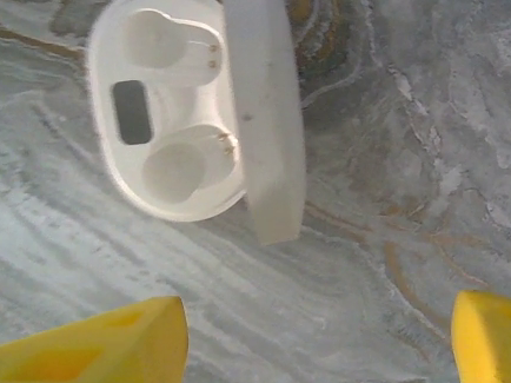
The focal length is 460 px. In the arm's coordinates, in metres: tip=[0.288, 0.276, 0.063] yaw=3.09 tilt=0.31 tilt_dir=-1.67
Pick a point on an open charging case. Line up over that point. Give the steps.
Open charging case: at (172, 112)
Where the gripper would land: (316, 238)
Error right in the image ≈ -0.035 m
Error up in the image ≈ 0.040 m
Image right, in the arm's axes = (cos(yaw), sin(yaw)) = (cos(3.09), sin(3.09)) = (-0.999, 0.052)
Image up, in the arm's axes = (-sin(yaw), cos(yaw)) = (-0.052, -0.999)
Move = error right · image right + error up · image up = -0.035 · (-0.999, 0.052) + 0.040 · (-0.052, -0.999) = (0.033, -0.042) m
New position = tip + move = (0.288, 0.276) + (0.033, -0.042) = (0.321, 0.234) m
Length of the move = √(0.033² + (-0.042)²) = 0.053 m
Already lined up (within 0.02 m)? 0.053 ≥ 0.02, so no
